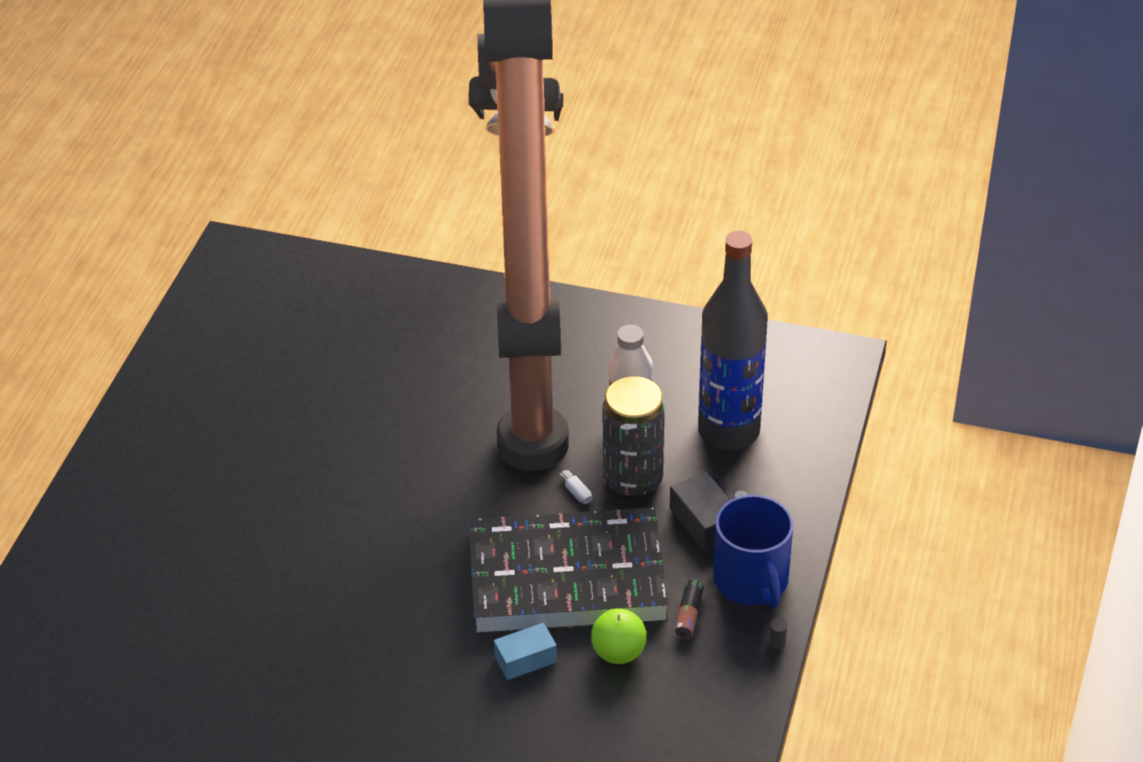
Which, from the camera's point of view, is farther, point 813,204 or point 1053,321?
point 813,204

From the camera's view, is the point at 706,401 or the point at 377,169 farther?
the point at 377,169

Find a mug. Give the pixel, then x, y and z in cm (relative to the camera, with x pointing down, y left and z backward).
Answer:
(753, 550), at (19.4, -20.8, -255.2)

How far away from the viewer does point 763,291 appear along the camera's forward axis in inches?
161.46

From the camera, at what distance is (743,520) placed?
2522mm

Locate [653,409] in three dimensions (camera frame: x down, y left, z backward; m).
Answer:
(0.033, -0.093, -2.531)

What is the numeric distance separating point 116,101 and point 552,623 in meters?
2.406

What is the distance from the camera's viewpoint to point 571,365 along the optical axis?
278.0 centimetres

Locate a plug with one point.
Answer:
(576,487)

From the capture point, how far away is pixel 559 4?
476.5 centimetres

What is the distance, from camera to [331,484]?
2.640m

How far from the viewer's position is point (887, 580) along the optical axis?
3.599 meters

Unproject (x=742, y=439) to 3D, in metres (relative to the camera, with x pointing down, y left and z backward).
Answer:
(0.070, -0.204, -2.662)

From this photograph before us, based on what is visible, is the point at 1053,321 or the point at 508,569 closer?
the point at 508,569

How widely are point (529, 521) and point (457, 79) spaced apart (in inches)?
85.61

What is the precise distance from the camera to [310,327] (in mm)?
2837

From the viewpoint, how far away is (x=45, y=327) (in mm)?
4056

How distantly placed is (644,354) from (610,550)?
23.8 cm

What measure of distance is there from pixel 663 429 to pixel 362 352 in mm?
445
